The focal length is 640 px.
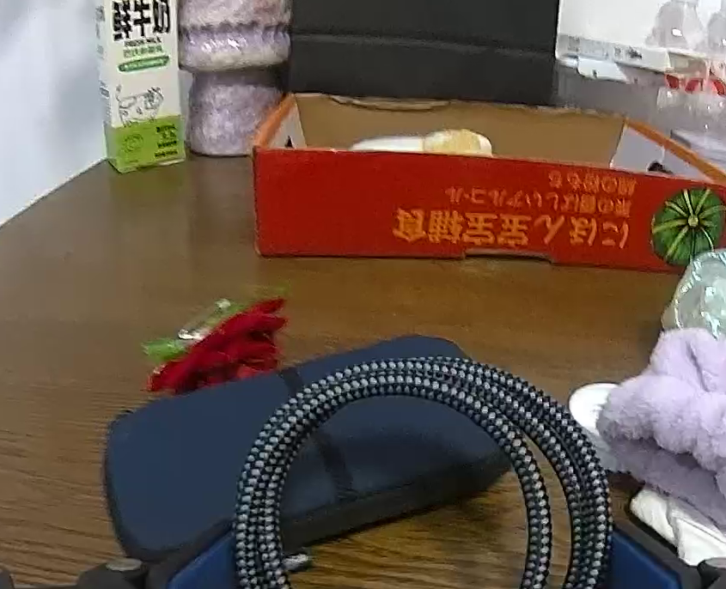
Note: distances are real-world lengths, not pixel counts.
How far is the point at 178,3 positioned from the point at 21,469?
51.6cm

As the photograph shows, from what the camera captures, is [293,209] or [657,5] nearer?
[293,209]

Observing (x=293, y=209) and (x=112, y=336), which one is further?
(x=293, y=209)

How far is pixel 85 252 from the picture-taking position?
0.428m

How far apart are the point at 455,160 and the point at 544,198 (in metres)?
0.062

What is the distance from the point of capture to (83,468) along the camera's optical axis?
231 millimetres

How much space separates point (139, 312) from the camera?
0.347m

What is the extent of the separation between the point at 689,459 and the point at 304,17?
54.3cm

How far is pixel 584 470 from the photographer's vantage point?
130mm

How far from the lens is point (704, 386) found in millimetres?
194

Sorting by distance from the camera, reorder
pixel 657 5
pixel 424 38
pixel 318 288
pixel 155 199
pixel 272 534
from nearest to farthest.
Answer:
pixel 272 534, pixel 318 288, pixel 155 199, pixel 424 38, pixel 657 5

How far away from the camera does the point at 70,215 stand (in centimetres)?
50.3

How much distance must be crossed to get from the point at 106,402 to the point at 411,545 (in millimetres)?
155

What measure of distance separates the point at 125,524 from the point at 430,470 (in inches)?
3.87

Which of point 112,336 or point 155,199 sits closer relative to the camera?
point 112,336

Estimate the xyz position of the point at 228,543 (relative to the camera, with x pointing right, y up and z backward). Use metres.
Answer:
(-0.030, -0.053, -0.131)

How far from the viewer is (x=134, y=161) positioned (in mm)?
615

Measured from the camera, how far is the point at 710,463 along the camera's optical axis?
0.568 feet

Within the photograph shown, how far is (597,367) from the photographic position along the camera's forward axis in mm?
303

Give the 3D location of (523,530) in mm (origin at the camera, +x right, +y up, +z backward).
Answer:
(55, -81, -205)

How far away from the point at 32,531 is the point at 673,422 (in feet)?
0.739

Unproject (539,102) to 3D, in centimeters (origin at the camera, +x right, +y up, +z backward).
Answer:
(16.7, 19.0, -58.9)

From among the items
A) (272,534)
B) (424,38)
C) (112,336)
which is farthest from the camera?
(424,38)
